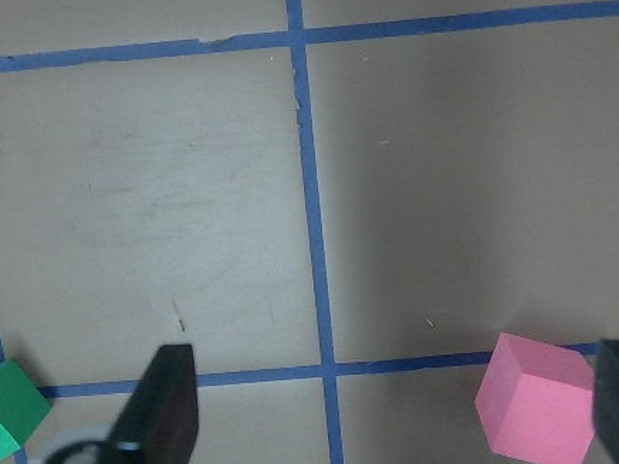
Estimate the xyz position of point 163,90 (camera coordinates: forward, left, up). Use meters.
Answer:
(0.437, 0.095, 0.093)

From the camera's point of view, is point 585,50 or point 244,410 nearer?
point 585,50

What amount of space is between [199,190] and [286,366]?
0.466 ft

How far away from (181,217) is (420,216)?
0.164 meters

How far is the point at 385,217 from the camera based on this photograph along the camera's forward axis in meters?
0.453

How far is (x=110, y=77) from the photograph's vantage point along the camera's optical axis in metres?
0.437

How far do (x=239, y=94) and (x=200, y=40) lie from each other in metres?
0.042

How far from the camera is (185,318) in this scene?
48.2 centimetres

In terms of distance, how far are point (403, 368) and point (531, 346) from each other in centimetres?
9.1

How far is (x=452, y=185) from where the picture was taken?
44.3 cm

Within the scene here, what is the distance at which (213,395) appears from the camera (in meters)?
0.498

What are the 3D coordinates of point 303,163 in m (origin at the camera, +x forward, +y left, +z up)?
(0.445, 0.004, 0.046)

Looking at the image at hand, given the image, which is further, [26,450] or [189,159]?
[26,450]

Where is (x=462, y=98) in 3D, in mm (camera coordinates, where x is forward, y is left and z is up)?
(427, -100, 87)

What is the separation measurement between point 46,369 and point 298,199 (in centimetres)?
22.6

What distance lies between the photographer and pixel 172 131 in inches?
17.49

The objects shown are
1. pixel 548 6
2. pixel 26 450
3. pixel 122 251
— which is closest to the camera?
pixel 548 6

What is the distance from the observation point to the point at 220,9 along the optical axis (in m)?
0.420

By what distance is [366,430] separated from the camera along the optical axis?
50.0 cm

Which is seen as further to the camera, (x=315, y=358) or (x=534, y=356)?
(x=315, y=358)

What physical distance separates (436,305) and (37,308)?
28.3 centimetres

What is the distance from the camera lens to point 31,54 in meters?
0.435

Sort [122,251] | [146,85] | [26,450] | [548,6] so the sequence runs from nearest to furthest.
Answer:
[548,6]
[146,85]
[122,251]
[26,450]
